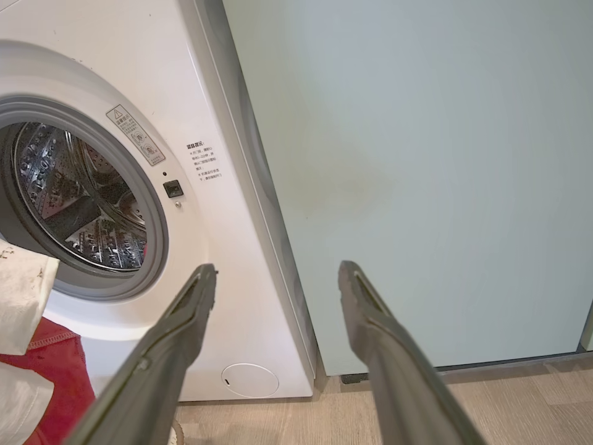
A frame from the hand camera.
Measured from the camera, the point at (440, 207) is 0.383 m away.
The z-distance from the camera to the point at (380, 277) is 0.437 m.
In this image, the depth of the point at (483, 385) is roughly 0.562 m.
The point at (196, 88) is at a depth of 0.317 m.
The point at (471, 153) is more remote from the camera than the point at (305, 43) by 0.049 m.
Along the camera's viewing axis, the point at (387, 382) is 0.071 m out.
